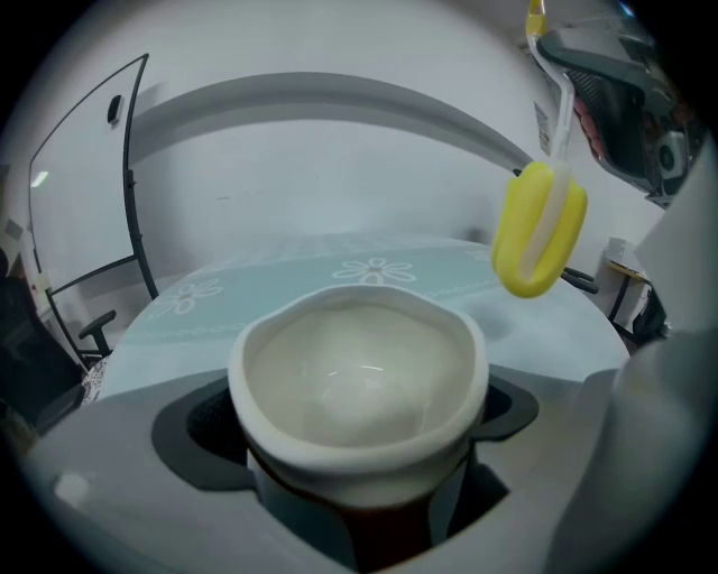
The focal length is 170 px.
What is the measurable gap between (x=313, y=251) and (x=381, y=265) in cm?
23.6

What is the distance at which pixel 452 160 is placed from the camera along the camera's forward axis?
37.06 inches

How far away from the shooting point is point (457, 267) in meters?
0.350

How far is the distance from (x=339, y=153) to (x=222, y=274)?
0.798 meters

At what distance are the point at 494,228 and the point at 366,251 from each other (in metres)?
1.527

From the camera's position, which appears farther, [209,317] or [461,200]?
[461,200]

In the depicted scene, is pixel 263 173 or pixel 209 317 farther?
pixel 263 173

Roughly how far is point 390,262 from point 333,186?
0.655 metres

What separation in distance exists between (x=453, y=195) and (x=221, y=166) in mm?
1414

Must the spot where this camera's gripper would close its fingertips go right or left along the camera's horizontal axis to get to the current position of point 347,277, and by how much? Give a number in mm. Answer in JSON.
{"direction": "left", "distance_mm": 30}

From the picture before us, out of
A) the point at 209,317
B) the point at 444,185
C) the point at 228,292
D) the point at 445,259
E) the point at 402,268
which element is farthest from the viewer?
the point at 444,185

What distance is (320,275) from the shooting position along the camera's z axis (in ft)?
1.043

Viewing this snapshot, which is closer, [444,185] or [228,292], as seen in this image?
[228,292]

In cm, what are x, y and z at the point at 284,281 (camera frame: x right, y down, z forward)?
(-13.5, -0.1, 28.9)

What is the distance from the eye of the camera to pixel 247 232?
75.3 centimetres

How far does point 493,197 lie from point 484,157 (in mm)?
357

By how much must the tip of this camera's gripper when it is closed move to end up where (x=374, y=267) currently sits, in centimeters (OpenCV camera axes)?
(2.3, -8.6, 24.6)

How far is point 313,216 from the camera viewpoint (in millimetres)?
834

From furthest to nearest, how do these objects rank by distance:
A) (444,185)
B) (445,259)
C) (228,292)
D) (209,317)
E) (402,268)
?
(444,185) > (445,259) > (402,268) > (228,292) > (209,317)

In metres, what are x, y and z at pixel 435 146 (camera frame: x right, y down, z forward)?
(0.499, -0.893, 0.874)

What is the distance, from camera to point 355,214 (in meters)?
0.897

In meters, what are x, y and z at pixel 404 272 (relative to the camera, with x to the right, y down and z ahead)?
(0.088, -0.019, 0.324)

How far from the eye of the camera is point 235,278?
0.310 metres

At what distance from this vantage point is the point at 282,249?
542 millimetres

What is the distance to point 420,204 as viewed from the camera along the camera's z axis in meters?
0.987

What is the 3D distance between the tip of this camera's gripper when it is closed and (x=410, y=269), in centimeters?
26.3
